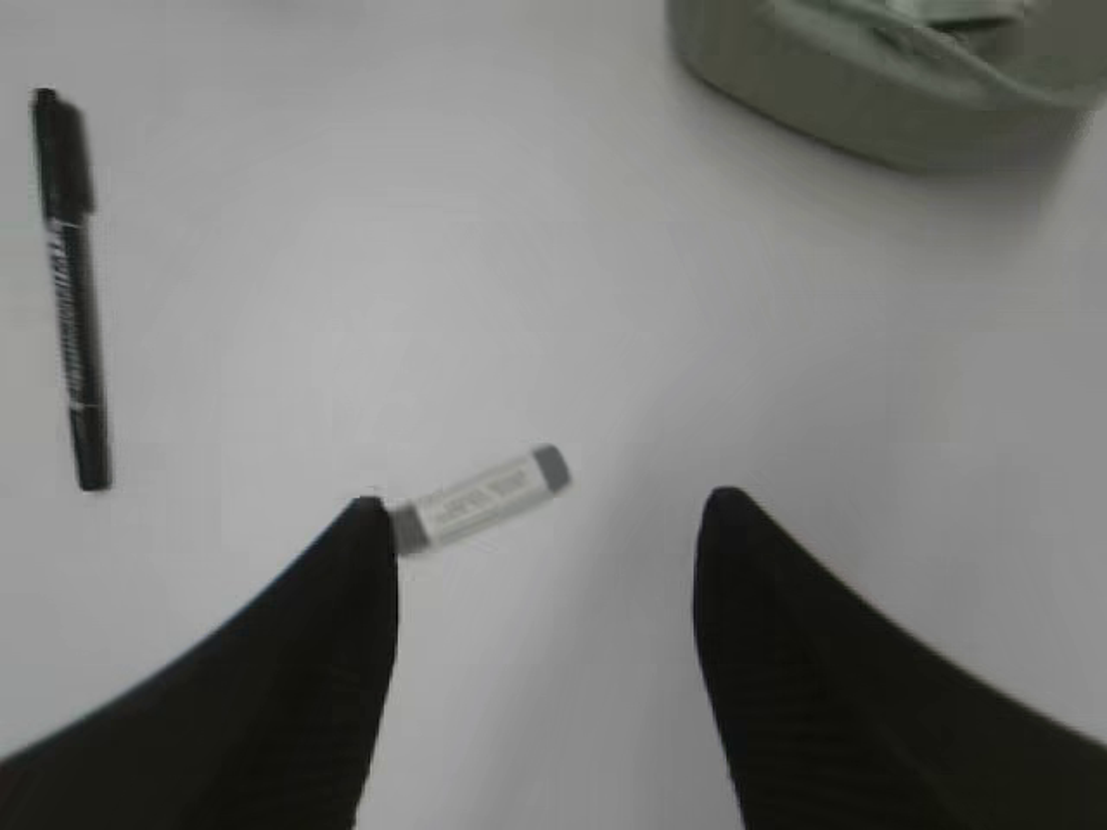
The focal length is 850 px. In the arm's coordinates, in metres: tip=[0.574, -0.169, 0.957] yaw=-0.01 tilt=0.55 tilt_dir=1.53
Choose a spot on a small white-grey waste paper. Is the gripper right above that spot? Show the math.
Small white-grey waste paper: at (443, 517)
Going straight down, the gripper lands at: (530, 518)
Gap right in the picture ≈ -0.029 m
Gap up in the picture ≈ 0.001 m
Picture right, in the arm's axes = (cos(yaw), sin(yaw)) = (cos(-0.01), sin(-0.01)) = (1.000, -0.010)
Picture up, in the arm's axes = (-sin(yaw), cos(yaw)) = (0.010, 1.000)
Move = gap right · picture right + gap up · picture up = -0.029 · (1.000, -0.010) + 0.001 · (0.010, 1.000) = (-0.029, 0.001) m
Target = tip + move = (0.574, -0.169) + (-0.029, 0.001) = (0.545, -0.168) m
Distance to move = √((-0.029)² + 0.001²) = 0.029 m
Lined up (within 0.02 m)? 0.029 ≥ 0.02, so no
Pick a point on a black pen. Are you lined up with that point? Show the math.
Black pen: at (63, 163)
Going straight down, the gripper lands at: (530, 518)
Gap right in the picture ≈ -0.158 m
Gap up in the picture ≈ 0.122 m
Picture right, in the arm's axes = (cos(yaw), sin(yaw)) = (cos(-0.01), sin(-0.01)) = (1.000, -0.010)
Picture up, in the arm's axes = (-sin(yaw), cos(yaw)) = (0.010, 1.000)
Move = gap right · picture right + gap up · picture up = -0.158 · (1.000, -0.010) + 0.122 · (0.010, 1.000) = (-0.157, 0.124) m
Target = tip + move = (0.574, -0.169) + (-0.157, 0.124) = (0.417, -0.045) m
Distance to move = √((-0.157)² + 0.124²) = 0.200 m
Lined up (within 0.02 m)? 0.200 ≥ 0.02, so no
